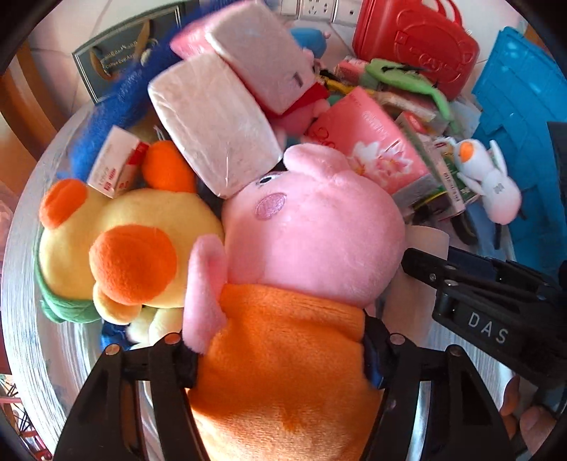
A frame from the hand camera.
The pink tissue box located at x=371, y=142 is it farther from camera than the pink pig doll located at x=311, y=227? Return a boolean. True
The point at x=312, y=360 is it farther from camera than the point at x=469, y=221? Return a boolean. False
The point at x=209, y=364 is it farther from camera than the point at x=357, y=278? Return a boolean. False
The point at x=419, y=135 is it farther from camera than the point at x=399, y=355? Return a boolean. True
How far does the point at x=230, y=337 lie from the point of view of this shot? The depth is 7.4 cm.
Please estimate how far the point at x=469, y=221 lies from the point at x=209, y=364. That's roughly 31.9 cm.
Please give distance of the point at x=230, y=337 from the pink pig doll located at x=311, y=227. Somewhere around 5.6 cm.
